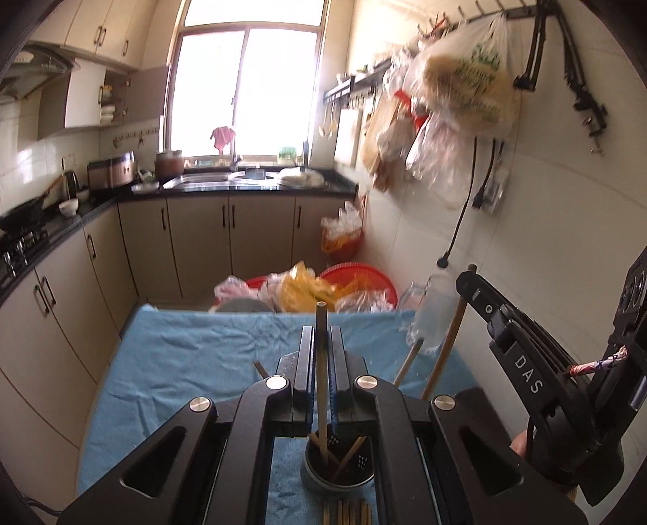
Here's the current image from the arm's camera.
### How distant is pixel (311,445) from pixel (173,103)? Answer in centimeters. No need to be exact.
217

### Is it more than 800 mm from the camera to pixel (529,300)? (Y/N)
N

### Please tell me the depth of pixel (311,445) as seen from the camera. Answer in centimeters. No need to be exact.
21

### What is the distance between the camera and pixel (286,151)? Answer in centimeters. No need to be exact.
171

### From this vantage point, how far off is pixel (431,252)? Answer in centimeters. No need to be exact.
76

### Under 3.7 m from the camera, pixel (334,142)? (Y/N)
Y

